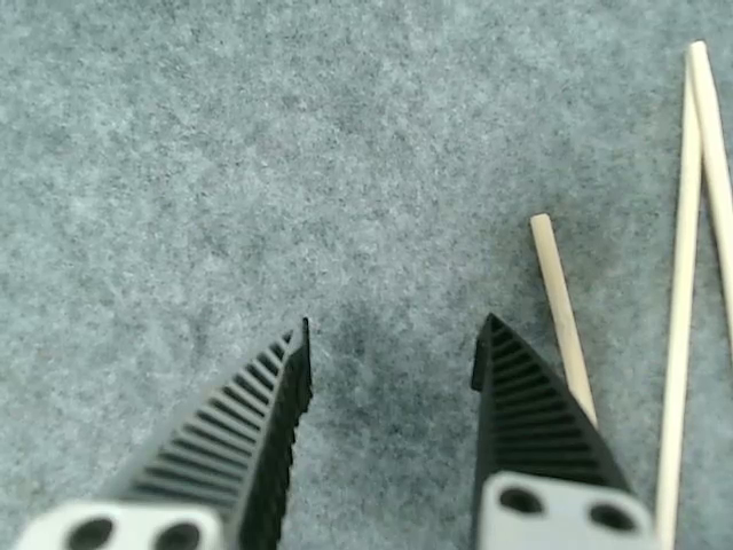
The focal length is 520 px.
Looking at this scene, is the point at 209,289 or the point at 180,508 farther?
the point at 209,289

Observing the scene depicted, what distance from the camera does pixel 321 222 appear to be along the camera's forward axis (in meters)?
0.155

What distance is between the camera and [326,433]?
0.153 meters

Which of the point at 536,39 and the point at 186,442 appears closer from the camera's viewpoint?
the point at 186,442

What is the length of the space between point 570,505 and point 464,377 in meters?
0.084

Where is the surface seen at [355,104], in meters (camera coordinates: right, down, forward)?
(-0.003, -0.052, 0.158)

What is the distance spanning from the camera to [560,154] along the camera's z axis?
165 mm

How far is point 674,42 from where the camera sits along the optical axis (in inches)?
6.75

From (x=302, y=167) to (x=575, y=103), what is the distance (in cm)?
9.0

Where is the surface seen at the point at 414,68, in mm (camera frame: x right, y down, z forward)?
(15, -64, 160)

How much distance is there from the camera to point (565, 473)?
3.35 inches

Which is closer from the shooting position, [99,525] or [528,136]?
[99,525]

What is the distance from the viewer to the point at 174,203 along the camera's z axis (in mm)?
150

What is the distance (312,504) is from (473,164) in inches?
4.46

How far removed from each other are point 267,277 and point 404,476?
7.2cm

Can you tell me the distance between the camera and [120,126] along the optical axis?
15.0 cm

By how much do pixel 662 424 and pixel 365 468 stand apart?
0.315 ft

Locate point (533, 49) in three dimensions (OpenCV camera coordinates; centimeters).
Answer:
(5.3, -7.2, 16.5)

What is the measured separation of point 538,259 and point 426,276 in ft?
0.120

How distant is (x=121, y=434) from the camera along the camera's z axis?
14.6cm

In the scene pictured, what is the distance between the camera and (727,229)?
168 millimetres
